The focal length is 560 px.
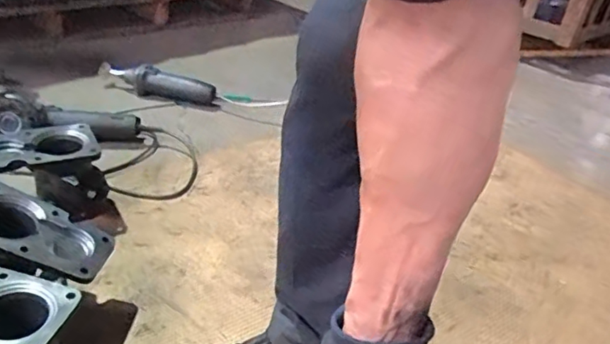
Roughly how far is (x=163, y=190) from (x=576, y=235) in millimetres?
763

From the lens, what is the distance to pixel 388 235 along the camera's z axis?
40.3cm

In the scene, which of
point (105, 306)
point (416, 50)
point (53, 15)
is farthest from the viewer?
point (53, 15)

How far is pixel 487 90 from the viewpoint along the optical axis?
13.47 inches

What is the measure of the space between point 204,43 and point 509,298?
145.2 cm

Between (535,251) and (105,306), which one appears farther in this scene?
(535,251)

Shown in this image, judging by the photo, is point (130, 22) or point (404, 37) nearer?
point (404, 37)

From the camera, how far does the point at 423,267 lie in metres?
0.414

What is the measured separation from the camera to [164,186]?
1.033 meters

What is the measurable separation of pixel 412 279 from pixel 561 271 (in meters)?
0.663

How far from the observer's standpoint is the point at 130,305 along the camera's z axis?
2.516 feet

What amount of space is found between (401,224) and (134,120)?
859 mm

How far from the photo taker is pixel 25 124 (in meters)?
1.010

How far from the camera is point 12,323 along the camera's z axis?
21.70 inches

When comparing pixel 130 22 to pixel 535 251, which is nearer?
pixel 535 251

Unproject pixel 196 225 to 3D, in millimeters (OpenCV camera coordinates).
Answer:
(-185, 91, 939)

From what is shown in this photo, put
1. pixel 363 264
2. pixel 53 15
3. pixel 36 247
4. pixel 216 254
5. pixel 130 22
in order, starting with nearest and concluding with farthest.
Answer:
pixel 363 264, pixel 36 247, pixel 216 254, pixel 53 15, pixel 130 22

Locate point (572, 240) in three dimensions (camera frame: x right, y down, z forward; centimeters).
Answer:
(47.9, 12.5, 106.1)

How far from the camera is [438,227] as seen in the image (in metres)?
0.392

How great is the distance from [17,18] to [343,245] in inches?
49.39

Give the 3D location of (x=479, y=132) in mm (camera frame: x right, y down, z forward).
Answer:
(105, -23, 355)

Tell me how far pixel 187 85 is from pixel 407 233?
1026 millimetres

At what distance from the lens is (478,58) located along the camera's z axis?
331 mm
